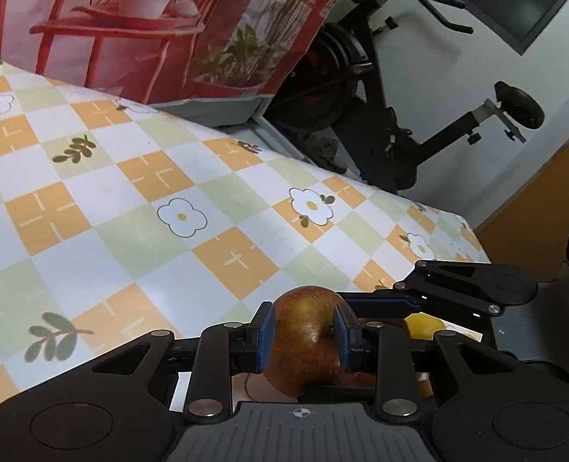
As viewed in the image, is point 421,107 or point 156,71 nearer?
point 156,71

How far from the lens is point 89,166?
242mm

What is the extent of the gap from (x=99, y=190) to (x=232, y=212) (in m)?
0.12

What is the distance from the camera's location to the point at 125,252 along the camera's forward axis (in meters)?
0.21

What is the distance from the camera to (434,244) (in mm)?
457

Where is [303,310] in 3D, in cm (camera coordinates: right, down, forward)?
(0.9, 3.9, 15.9)

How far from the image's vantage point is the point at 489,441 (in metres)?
0.04

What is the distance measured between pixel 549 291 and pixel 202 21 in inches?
33.87

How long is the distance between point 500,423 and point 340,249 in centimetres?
29.5

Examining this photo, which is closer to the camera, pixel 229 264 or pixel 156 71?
pixel 229 264

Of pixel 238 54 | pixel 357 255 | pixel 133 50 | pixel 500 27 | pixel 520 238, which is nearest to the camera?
pixel 357 255

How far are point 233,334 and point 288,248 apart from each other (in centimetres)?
19.3

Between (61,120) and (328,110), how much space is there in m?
1.11

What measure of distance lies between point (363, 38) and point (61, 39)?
3.290ft

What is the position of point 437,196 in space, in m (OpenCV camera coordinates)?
(0.681, -0.157, 1.360)

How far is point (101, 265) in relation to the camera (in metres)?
0.20

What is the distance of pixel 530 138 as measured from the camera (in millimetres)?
1032

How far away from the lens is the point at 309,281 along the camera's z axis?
287 millimetres

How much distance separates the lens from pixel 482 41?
100.2 centimetres

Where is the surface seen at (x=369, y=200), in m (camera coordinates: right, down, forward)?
(0.116, -0.042, 0.442)

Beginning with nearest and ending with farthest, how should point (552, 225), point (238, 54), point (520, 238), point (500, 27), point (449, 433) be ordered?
point (449, 433) → point (552, 225) → point (520, 238) → point (238, 54) → point (500, 27)

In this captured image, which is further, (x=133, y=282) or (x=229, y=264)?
(x=229, y=264)

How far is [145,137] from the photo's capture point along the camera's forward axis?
30.1 cm
